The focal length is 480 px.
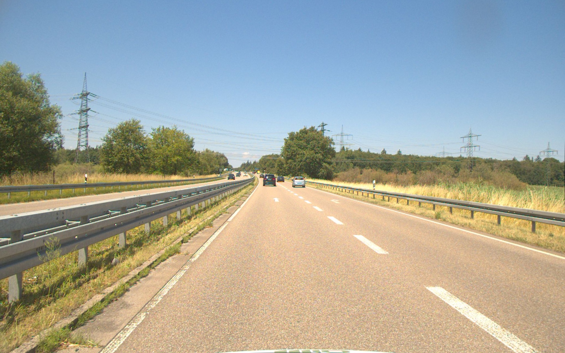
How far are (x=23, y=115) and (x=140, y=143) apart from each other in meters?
33.2

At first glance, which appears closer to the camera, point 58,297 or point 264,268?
point 58,297

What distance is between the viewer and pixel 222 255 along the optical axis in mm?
9320

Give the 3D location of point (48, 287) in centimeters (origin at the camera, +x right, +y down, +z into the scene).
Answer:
(-300, 137, 598)

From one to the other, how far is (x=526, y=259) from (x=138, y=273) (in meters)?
7.26

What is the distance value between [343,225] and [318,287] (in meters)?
8.76

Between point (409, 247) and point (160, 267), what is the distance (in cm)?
546

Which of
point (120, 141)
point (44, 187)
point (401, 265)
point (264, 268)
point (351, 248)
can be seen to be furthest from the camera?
point (120, 141)

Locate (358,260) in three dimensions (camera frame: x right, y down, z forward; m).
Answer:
(1.32, 1.53, 8.78)

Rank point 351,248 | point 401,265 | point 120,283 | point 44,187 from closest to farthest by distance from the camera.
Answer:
point 120,283, point 401,265, point 351,248, point 44,187

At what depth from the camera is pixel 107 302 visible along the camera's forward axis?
5536mm

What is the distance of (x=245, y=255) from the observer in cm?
921

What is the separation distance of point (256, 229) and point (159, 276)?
21.7 ft

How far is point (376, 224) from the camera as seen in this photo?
15.8 meters

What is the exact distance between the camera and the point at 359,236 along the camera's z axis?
12456 mm

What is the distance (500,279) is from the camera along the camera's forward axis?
288 inches

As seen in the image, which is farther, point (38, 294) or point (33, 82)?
point (33, 82)

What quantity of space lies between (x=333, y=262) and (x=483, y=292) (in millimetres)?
2871

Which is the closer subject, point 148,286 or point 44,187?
point 148,286

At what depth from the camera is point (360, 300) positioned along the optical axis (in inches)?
237

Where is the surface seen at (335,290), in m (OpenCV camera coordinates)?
(0.64, 1.50, 6.40)

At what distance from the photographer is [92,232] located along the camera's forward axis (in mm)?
6974

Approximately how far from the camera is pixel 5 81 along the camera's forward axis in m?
43.8
